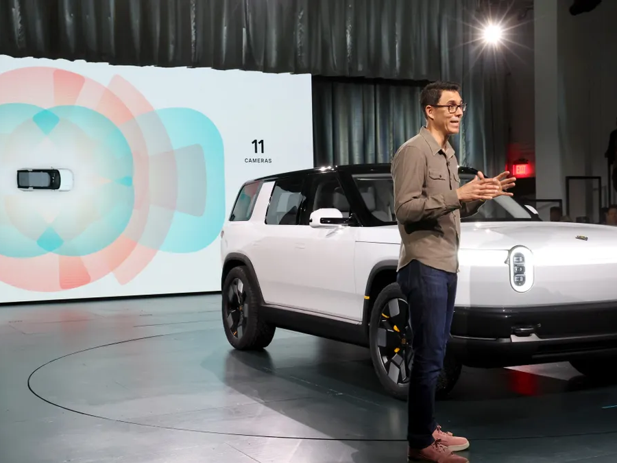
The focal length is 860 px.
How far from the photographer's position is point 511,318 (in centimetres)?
443

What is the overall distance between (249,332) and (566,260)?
9.90 feet

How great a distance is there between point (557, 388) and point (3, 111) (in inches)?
343

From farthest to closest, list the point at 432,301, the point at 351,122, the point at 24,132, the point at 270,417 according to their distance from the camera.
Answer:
1. the point at 351,122
2. the point at 24,132
3. the point at 270,417
4. the point at 432,301

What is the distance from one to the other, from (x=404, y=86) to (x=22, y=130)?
6.50 metres

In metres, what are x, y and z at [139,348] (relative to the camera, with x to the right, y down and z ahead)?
(-1.45, 1.01, 7.47)

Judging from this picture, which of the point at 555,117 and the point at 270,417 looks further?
the point at 555,117

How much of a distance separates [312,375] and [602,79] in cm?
1134

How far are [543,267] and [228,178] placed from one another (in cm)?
873

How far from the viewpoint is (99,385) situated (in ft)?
19.2

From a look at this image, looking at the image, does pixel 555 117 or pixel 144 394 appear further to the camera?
pixel 555 117

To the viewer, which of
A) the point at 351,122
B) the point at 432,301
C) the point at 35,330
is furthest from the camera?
the point at 351,122

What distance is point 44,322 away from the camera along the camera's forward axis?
9650mm

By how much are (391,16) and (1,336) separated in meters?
8.69

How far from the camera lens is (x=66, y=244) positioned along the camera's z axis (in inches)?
468

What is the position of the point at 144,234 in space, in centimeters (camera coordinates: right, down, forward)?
(-233, 4, 1234)

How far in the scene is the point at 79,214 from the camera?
1195 cm

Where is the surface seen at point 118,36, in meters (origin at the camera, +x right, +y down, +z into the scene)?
(-2.75, -2.83, 12.57)

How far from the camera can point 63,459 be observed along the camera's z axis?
13.3 ft

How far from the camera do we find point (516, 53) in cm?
1979

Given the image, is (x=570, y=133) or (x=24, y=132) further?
(x=570, y=133)

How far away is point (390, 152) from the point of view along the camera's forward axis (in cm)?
1483

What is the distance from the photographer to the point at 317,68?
546 inches
